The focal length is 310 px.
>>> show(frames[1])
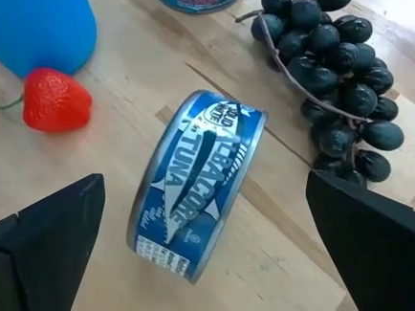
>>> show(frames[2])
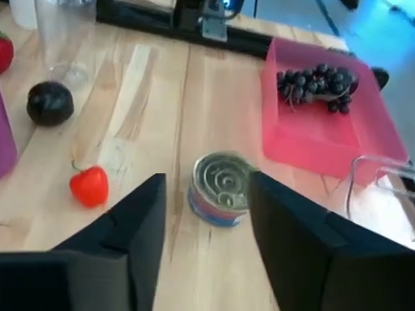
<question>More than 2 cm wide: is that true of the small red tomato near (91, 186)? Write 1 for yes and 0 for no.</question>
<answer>1</answer>
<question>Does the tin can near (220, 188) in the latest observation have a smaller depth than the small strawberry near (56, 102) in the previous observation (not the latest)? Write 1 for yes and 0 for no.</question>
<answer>0</answer>
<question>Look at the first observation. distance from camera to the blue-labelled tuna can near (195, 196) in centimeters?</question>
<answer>11.0</answer>
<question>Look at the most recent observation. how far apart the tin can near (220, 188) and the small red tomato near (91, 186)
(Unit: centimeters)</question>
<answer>14.0</answer>
